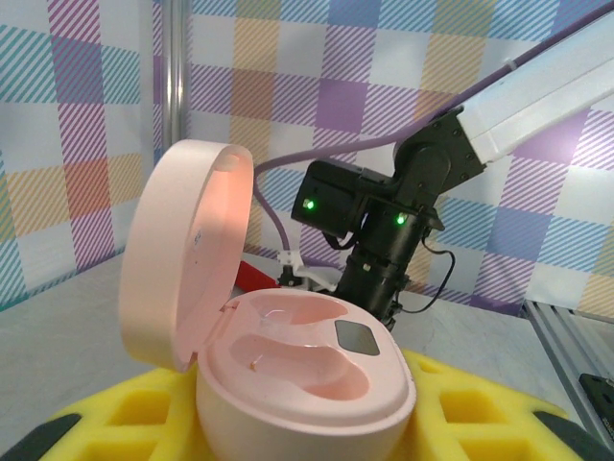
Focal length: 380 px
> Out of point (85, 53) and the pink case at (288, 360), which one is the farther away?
I think point (85, 53).
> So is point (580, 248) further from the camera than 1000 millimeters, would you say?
no
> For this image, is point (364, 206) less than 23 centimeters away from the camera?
no
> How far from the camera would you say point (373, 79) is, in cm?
It's about 66.3 centimeters away.
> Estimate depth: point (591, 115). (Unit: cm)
58.9 centimeters or so.
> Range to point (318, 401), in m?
I'd estimate 0.054 meters.
